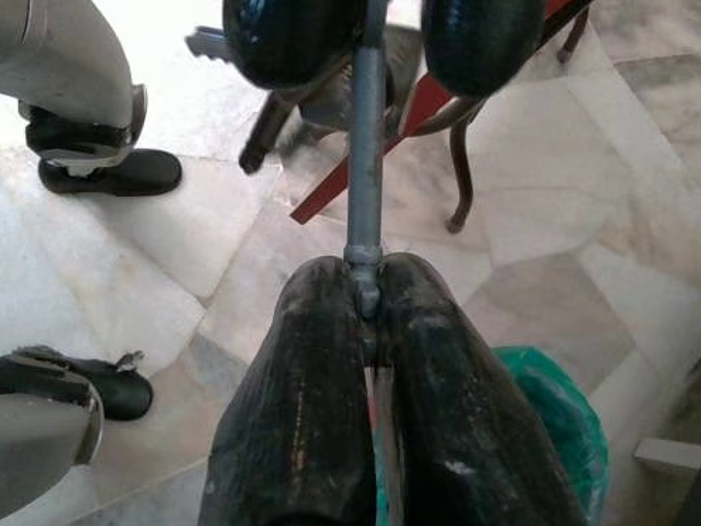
Prompt: Estimate depth: the surface at (645, 69).
Response: ~1.018 m

Prompt: I wonder if the surface at (509, 140) is further away from the camera than the surface at (23, 484). (yes/no)
Response: yes

Prompt: depth from camera for the surface at (510, 331)
Response: ~0.883 m

Prompt: What depth does the camera see the surface at (598, 53) at?
Response: ~1.006 m

